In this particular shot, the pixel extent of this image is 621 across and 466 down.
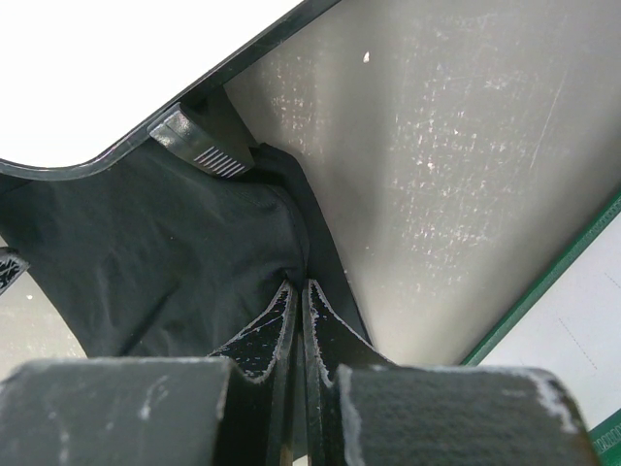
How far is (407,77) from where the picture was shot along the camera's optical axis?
12.5 centimetres

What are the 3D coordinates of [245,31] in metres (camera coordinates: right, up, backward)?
(-0.017, 0.053, -0.097)

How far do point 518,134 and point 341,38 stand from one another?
6.8 cm

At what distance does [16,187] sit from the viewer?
165 millimetres

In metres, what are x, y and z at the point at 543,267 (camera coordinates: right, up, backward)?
(0.093, -0.012, -0.150)

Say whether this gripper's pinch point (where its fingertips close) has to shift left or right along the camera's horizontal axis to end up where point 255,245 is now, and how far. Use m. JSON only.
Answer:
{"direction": "left", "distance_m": 0.019}

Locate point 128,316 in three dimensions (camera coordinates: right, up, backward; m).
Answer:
(-0.092, -0.041, -0.191)

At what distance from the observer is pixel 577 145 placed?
127mm

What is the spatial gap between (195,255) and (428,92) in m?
0.116

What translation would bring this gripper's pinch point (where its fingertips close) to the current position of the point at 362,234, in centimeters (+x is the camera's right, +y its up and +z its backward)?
(2.5, 2.1, -0.6)

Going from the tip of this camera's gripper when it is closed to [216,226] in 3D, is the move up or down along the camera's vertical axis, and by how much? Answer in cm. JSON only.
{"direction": "up", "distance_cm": 2.4}

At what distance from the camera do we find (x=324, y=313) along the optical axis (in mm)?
106

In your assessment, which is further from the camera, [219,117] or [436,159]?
[436,159]

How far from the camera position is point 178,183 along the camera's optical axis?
0.156 m

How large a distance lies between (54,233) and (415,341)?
0.574ft

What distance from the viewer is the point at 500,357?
0.486 feet

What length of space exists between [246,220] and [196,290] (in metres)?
0.048

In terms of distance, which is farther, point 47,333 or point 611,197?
point 47,333

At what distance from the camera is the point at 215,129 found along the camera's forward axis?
0.110 m

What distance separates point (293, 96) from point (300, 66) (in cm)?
1.0

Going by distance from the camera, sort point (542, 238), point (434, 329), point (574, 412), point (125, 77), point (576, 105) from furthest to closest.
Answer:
point (434, 329), point (542, 238), point (576, 105), point (125, 77), point (574, 412)

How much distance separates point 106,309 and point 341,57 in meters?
0.162

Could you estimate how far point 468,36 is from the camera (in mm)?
117

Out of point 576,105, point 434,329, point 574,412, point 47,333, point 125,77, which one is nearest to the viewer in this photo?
point 574,412

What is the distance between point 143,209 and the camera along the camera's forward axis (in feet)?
0.537

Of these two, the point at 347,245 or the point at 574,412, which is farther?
the point at 347,245

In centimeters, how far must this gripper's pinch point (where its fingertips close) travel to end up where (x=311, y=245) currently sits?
1.9
